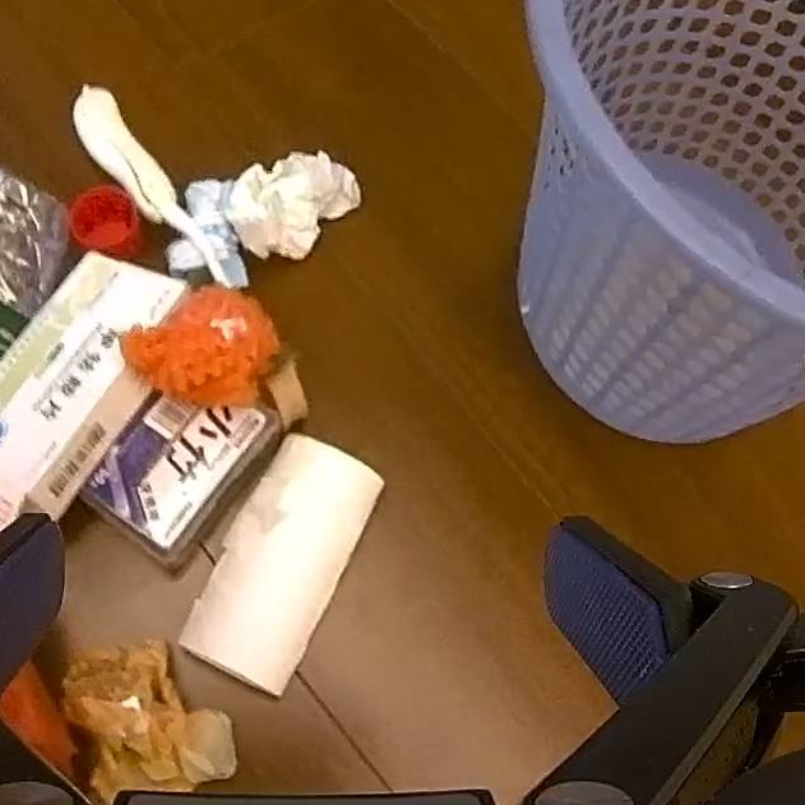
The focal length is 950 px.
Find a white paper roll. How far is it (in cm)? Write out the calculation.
Location: (287, 569)
Edge pixels: (219, 672), (332, 446)
Span in pixels = √((332 − 219)² + (672 − 446)²) = 253 px
Real span ≈ 10.8 cm
Depth = focal length × real span ÷ span in pixels = 950 × 10.8 ÷ 253 = 40.6 cm
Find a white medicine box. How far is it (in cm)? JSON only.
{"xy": [58, 403], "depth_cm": 40.5}
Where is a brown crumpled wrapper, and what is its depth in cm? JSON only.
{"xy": [140, 716], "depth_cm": 35.1}
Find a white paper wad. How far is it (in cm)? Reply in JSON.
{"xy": [306, 218], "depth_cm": 45.9}
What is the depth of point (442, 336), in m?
0.461
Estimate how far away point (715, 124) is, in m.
0.435
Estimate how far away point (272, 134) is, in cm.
51.2
